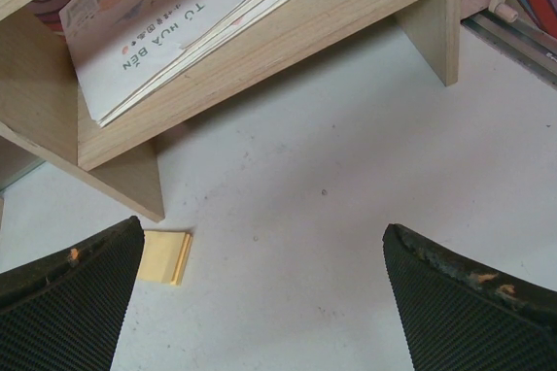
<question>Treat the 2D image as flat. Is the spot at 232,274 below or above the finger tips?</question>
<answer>Below.</answer>
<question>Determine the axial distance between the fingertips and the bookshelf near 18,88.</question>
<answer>Approx. 0.157 meters.</answer>
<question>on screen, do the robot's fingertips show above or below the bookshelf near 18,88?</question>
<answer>Below.</answer>
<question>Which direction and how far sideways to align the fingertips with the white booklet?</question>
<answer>Left 0.094 meters.</answer>
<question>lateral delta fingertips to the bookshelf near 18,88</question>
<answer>Left 0.188 meters.</answer>
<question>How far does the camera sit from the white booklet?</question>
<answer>Approx. 0.328 meters.</answer>
